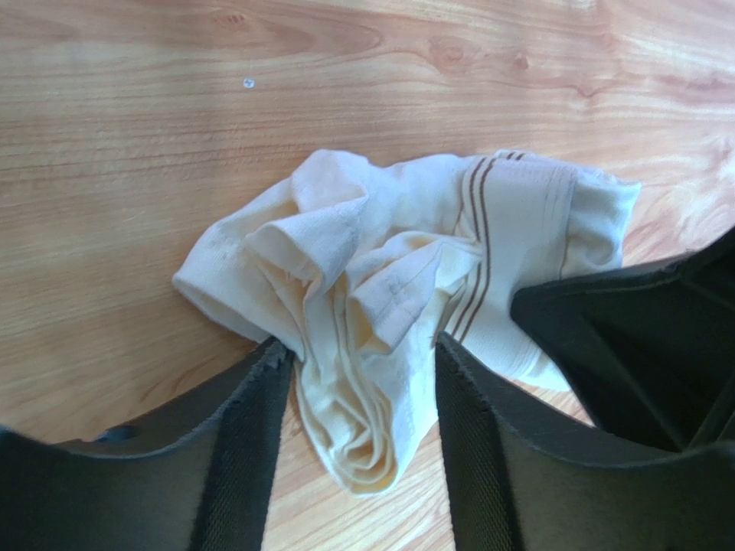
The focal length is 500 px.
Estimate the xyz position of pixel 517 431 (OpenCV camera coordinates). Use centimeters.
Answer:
(2.3, 2.4, 7.7)

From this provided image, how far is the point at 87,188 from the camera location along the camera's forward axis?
11.2cm

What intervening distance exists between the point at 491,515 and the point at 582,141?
0.23 meters

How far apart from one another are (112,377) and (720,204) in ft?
1.60

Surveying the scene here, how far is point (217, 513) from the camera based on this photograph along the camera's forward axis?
7.6 centimetres

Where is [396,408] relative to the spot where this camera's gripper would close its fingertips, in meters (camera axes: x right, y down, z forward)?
(0.011, 0.020, 0.001)

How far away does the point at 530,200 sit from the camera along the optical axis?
158 mm

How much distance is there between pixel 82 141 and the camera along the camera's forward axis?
110 mm

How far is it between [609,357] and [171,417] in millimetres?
122

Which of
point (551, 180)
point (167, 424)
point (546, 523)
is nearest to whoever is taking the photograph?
point (546, 523)

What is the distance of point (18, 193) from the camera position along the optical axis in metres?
0.10

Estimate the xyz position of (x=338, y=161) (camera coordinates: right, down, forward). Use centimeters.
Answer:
(-0.9, -3.4, 14.7)

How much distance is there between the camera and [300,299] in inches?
5.23

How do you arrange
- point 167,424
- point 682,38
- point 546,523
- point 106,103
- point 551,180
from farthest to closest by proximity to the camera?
point 682,38, point 551,180, point 106,103, point 167,424, point 546,523

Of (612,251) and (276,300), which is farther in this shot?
(612,251)

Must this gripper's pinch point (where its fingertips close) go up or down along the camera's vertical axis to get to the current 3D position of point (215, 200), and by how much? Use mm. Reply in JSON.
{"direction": "up", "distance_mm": 41}

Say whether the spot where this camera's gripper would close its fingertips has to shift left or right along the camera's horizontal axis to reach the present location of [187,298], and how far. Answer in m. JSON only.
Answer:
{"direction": "left", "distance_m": 0.045}

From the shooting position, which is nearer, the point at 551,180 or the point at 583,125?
the point at 551,180

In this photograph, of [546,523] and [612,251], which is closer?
[546,523]

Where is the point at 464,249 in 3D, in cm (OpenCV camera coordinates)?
(3.1, -0.9, 16.2)

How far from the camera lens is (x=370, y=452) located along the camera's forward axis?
0.518ft

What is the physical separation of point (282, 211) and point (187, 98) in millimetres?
37

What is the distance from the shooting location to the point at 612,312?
14.3 centimetres

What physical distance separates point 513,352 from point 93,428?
13.6 centimetres

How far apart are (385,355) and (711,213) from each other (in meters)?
0.40

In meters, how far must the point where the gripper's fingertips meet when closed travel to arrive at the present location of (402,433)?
0.03

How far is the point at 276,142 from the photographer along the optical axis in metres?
0.14
